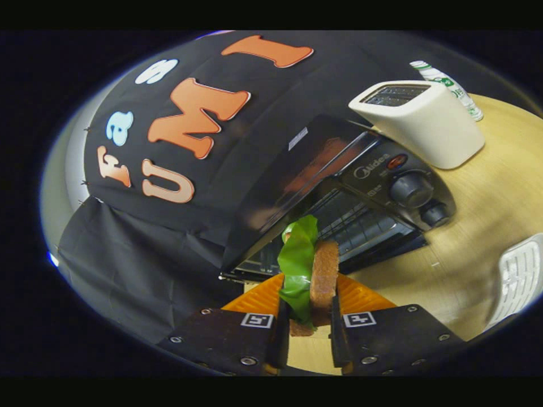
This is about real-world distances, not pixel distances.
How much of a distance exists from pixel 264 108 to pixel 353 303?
1.977ft

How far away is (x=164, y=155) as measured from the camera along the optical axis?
64.4 centimetres

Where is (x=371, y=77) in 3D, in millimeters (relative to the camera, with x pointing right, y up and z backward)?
(283, 475, -389)

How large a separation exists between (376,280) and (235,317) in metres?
0.253

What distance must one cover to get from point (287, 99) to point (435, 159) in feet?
1.542

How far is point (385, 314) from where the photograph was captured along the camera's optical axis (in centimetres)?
5.5

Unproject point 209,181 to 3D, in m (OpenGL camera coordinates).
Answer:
(-0.270, 0.107, -0.768)

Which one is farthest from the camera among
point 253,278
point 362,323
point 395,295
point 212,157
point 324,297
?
point 212,157

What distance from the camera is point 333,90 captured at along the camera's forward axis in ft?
1.482

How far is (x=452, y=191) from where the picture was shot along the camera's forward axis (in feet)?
0.554

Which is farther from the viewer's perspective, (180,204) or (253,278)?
(180,204)

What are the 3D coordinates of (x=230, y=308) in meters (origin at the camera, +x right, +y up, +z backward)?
(-0.025, -0.062, -0.081)

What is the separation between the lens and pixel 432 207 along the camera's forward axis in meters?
0.137

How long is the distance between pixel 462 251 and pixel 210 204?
3.081 ft

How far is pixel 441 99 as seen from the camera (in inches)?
4.31

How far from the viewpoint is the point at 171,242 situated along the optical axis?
1.126 metres

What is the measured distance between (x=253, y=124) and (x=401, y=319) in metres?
0.638

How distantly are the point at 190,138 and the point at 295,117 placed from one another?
14.73 inches

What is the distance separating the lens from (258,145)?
2.067 ft

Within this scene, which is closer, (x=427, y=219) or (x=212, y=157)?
(x=427, y=219)

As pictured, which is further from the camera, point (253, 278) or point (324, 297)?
point (253, 278)

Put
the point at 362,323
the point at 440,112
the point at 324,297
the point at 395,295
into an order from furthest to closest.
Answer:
the point at 395,295, the point at 440,112, the point at 324,297, the point at 362,323

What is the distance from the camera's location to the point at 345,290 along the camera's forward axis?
0.299 feet
